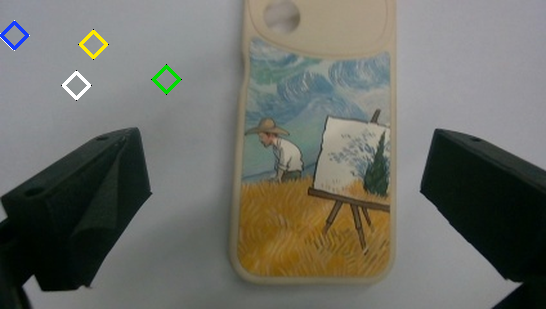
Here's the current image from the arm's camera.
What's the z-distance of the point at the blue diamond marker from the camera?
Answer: About 0.136m from the camera.
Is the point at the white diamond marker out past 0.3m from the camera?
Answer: no
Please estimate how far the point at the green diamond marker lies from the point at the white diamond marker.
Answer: Close to 0.044m.
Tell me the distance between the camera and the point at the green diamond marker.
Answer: Looks like 0.159m.
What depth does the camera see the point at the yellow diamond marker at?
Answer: Maybe 0.150m.
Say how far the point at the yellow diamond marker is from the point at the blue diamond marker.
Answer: My estimate is 0.032m.
